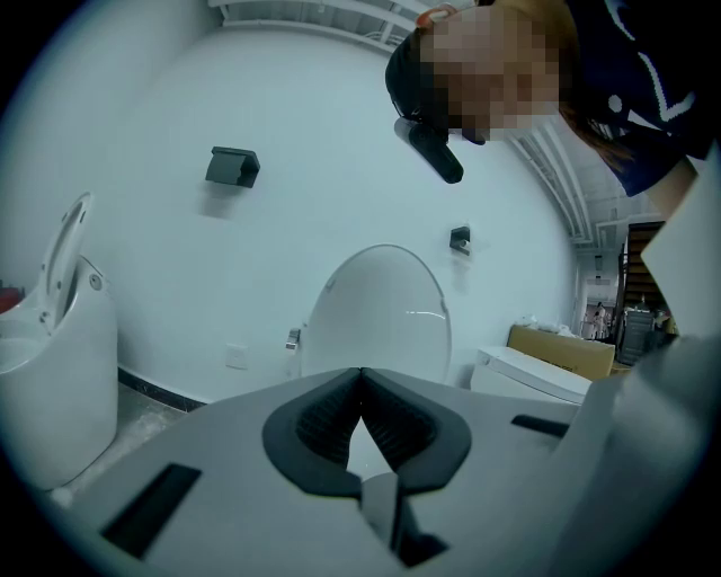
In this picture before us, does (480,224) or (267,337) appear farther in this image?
(480,224)

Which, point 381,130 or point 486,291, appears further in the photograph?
point 486,291

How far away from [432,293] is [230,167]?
807mm

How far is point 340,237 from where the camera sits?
0.697m

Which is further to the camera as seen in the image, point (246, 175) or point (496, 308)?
point (496, 308)

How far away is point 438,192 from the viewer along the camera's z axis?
865mm

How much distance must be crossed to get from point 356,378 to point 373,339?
11.35 inches

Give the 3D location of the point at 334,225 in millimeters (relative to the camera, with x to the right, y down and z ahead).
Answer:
(-108, -252, 687)

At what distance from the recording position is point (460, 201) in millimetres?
922

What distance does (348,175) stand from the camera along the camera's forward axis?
27.59 inches

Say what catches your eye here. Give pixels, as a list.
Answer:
- white wall (169,259)

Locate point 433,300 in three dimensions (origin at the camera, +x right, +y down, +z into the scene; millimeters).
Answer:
(195, 39, 431)

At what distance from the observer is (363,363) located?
0.362 meters

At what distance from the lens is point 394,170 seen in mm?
774

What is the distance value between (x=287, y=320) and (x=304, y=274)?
0.195 metres

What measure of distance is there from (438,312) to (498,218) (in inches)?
48.93

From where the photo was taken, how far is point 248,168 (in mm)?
537

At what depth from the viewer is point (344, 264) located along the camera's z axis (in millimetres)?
386
